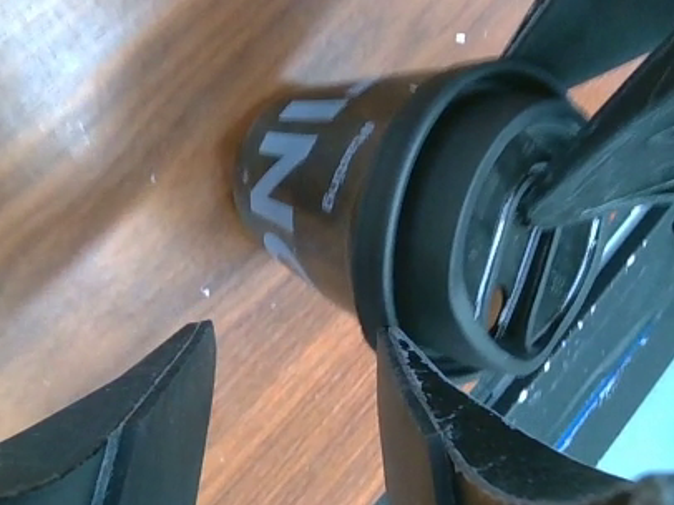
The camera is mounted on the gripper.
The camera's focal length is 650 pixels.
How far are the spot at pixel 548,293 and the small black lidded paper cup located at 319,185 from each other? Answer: about 0.068 metres
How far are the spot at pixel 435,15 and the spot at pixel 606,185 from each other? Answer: about 0.137 metres
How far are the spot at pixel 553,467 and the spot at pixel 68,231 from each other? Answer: about 0.170 metres
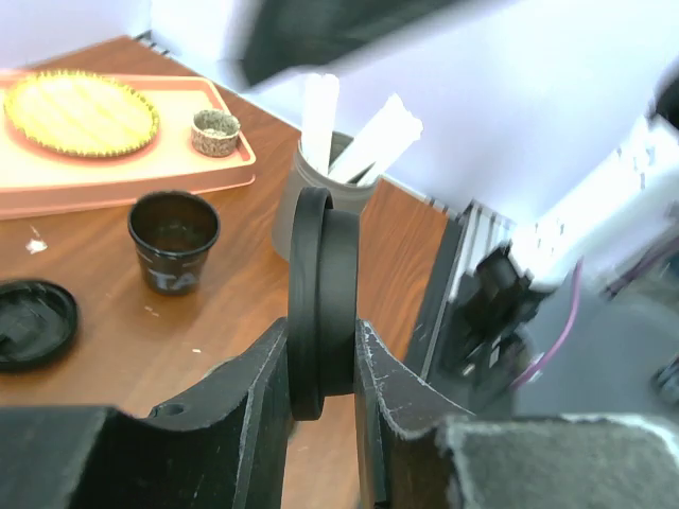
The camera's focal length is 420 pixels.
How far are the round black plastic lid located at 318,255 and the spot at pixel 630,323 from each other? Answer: about 0.826 metres
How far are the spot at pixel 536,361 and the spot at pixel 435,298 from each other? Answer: about 0.172 metres
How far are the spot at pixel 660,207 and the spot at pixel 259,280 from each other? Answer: about 0.444 metres
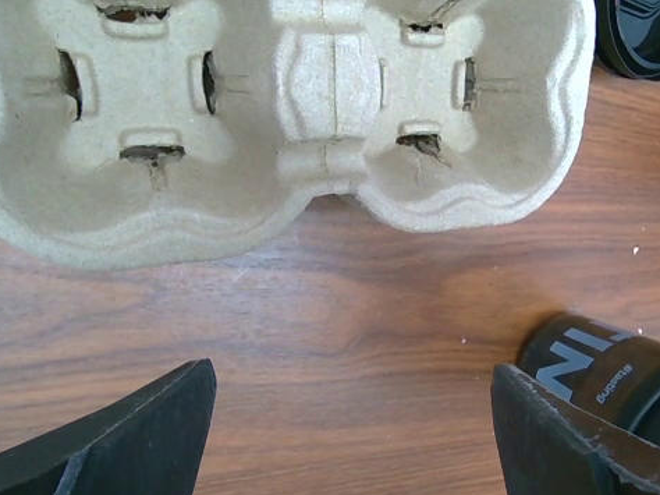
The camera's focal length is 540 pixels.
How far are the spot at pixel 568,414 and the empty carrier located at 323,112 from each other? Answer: about 0.118 metres
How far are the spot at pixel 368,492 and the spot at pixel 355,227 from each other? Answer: about 0.166 metres
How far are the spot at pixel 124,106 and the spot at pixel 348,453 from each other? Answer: about 0.216 metres
